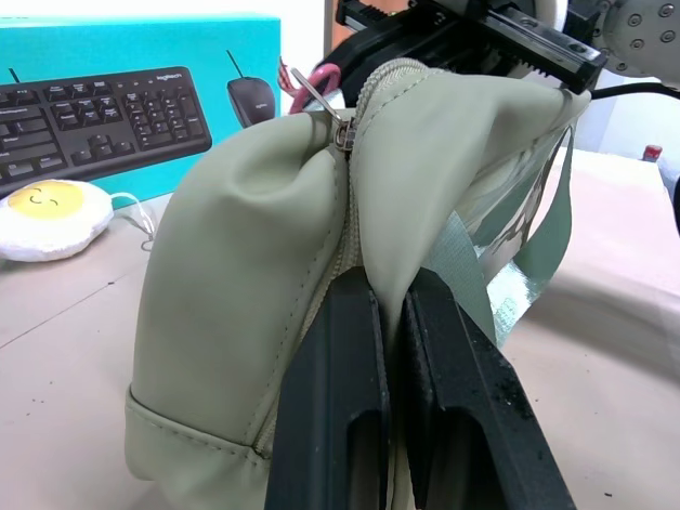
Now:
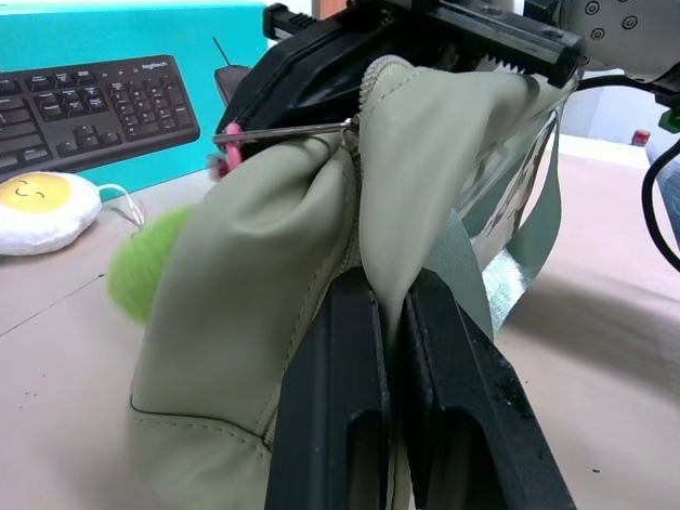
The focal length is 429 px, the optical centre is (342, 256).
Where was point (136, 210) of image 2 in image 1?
[147, 219]
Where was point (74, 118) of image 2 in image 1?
[89, 127]
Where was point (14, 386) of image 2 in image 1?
[23, 391]
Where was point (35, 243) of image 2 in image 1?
[47, 249]
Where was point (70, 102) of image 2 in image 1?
[86, 112]
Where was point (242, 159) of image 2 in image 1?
moved
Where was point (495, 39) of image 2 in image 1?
moved
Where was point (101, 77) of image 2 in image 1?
[116, 88]
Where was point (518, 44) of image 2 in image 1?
moved
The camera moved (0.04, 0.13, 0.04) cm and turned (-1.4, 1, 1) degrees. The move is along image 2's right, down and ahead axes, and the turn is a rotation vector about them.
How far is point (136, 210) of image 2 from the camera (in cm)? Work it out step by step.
In image 1: (147, 219)
Lens distortion: small
With the camera's turn undone = (147, 219) rotated by (1.4, -1, -1) degrees = (137, 212)
Shift in y = 212 - 210 = 2 px, too small to triangulate
Estimated depth ≈ 38.6 cm
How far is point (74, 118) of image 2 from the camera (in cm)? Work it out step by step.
In image 1: (89, 127)
Lens distortion: small
With the camera's turn undone = (89, 127) rotated by (1.4, -1, -1) degrees = (74, 119)
Shift in y = 119 - 118 = 1 px, too small to triangulate
Estimated depth ≈ 35.2 cm
